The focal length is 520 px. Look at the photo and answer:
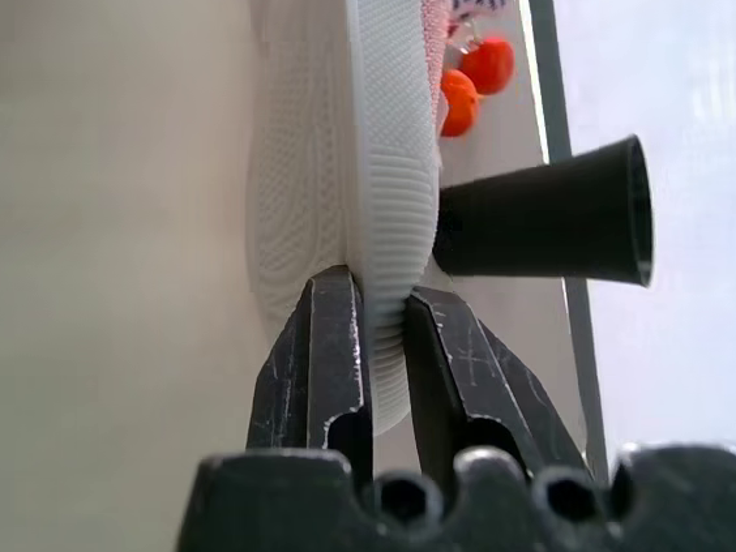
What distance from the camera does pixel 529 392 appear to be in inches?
2.67

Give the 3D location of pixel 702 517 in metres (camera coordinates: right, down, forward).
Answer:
(0.032, 0.023, 0.051)

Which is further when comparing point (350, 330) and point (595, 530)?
point (350, 330)

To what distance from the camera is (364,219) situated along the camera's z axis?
8.9 centimetres

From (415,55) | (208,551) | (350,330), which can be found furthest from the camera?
(415,55)

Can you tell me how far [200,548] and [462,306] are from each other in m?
0.052

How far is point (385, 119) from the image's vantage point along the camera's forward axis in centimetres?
9.2

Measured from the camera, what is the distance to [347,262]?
0.309ft

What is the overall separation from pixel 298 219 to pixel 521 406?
67 mm

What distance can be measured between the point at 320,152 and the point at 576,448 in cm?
7.0

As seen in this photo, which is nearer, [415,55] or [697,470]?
[697,470]

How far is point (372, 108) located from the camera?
0.299 ft

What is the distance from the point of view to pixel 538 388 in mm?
69

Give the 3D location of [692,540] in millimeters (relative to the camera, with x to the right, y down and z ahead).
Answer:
(30, 25, 49)

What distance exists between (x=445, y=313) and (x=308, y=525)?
4.1cm

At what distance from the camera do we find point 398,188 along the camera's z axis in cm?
9.2

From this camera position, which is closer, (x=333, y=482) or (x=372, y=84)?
(x=333, y=482)

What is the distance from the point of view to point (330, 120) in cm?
9.8

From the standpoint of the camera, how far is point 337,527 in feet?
0.164

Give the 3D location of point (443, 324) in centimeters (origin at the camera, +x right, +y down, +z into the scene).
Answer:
(1.1, 0.7, 7.8)

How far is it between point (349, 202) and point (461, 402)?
0.043 meters

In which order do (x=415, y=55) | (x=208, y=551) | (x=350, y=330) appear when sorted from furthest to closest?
(x=415, y=55) > (x=350, y=330) > (x=208, y=551)
